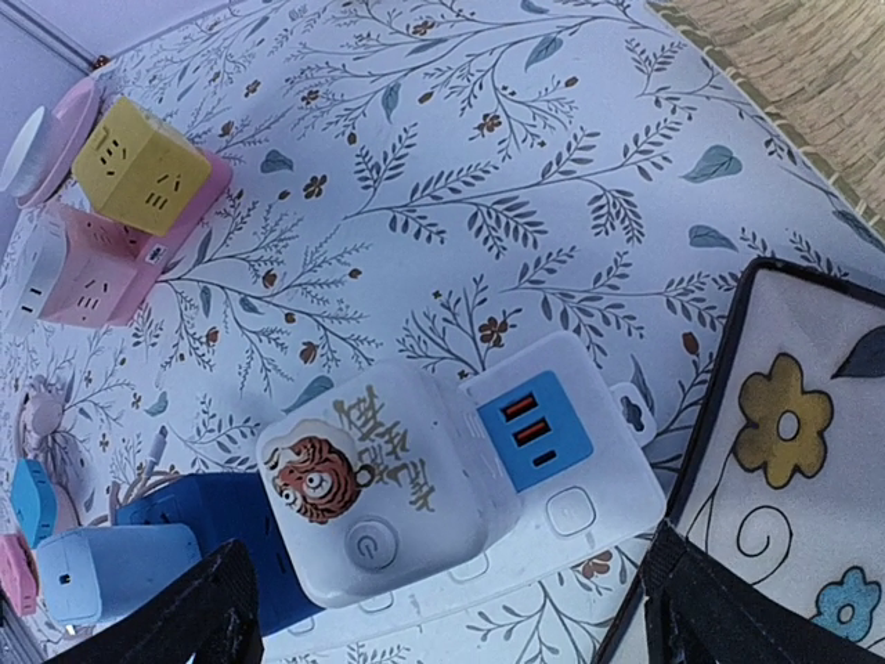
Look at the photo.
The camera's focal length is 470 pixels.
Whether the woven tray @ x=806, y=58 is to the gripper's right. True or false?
True
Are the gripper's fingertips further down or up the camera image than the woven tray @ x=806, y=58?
In the camera image, the gripper's fingertips appear further down.
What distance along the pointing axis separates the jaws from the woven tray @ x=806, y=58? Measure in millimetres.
Around 149 mm forward.
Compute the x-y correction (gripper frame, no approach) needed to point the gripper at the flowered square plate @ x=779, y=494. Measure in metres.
Move the gripper 0.125 m to the right and 0.029 m down.
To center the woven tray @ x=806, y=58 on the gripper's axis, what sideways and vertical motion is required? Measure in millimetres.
The in-plane displacement from the gripper axis to the woven tray @ x=806, y=58 amounts to 189 mm to the right and 144 mm up.
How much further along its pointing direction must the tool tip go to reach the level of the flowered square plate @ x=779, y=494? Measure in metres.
The flowered square plate @ x=779, y=494: 0.037 m.
